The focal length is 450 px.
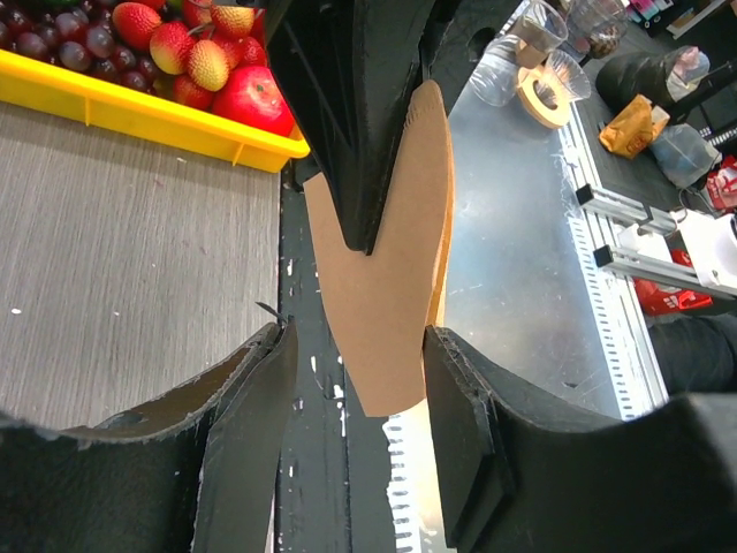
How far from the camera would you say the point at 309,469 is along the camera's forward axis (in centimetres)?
36.8

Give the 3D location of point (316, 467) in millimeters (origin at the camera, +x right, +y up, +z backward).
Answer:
(-44, -155, -372)

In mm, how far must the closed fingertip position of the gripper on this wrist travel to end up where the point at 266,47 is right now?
102

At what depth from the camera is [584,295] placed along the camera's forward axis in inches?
25.47

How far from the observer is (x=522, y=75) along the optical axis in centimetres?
72.2

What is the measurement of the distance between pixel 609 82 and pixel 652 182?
28.64 inches

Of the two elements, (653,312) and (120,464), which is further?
(653,312)

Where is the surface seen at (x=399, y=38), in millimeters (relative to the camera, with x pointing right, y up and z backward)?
(7, 61, -113)

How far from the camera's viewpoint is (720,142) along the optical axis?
3.148 meters

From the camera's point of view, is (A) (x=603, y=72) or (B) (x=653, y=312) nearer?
(B) (x=653, y=312)

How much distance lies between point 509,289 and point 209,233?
0.366 meters

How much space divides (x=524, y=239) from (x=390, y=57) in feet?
1.816

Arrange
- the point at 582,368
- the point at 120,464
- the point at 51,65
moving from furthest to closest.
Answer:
the point at 582,368 → the point at 51,65 → the point at 120,464

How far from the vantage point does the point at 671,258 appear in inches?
32.83

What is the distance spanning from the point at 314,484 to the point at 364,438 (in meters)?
0.059

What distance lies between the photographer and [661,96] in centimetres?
271.9

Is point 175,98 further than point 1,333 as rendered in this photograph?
Yes

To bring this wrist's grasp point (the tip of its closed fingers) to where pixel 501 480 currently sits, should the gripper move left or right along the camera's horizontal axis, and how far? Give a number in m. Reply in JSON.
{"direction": "right", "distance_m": 0.024}

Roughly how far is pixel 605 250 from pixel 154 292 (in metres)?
0.628

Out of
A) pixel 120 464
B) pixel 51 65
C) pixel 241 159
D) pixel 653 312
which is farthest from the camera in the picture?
pixel 653 312

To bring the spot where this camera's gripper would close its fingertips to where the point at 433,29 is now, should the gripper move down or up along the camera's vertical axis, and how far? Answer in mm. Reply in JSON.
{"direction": "up", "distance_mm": 84}

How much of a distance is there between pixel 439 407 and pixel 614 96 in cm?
348.6

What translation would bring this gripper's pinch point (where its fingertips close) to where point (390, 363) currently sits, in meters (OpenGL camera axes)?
(0.012, -0.016, -0.032)

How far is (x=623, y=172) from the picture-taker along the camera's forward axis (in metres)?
2.777

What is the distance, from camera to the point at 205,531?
70mm

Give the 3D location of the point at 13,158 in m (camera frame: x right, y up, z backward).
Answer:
(-0.278, 0.094, -0.349)

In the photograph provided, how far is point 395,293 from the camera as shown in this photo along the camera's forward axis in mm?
167
